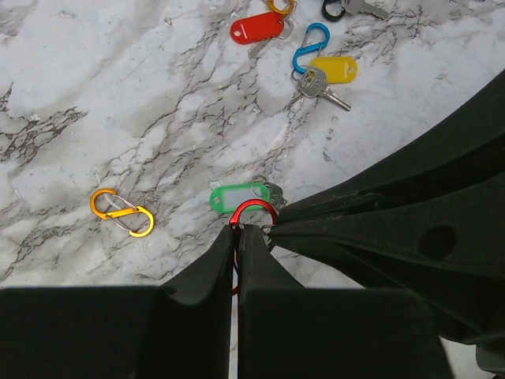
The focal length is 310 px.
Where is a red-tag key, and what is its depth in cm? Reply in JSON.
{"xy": [257, 28], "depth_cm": 26.9}
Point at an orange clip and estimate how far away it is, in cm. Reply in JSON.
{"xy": [121, 212], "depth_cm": 23.3}
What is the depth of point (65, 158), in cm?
23.6
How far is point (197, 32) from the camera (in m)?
0.263
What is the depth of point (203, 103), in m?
0.258
